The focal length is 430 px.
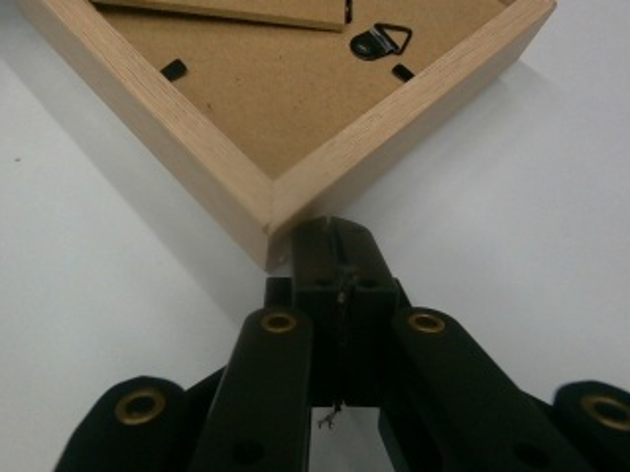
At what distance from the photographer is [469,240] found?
0.129m

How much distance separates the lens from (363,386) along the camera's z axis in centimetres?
7.6

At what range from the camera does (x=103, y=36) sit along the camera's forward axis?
92mm

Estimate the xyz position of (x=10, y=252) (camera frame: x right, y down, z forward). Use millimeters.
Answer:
(-80, 4, 106)

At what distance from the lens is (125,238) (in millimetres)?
113

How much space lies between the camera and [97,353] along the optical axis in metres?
0.100

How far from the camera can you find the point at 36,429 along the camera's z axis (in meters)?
0.091

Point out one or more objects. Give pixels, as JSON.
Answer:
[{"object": "metal hanger ring", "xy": [380, 40]}]

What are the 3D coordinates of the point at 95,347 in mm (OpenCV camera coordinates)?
(-54, 27, 101)

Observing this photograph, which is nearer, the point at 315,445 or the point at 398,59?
the point at 315,445

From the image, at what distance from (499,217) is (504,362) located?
0.044 metres

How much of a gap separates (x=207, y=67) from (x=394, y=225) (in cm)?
7.3

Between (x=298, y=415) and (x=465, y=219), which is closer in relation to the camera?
(x=298, y=415)

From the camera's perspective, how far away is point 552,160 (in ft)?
0.484

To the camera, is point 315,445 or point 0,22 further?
point 0,22

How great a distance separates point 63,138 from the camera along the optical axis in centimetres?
12.4

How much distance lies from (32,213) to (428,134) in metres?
0.120

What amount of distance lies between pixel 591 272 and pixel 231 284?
0.105 m
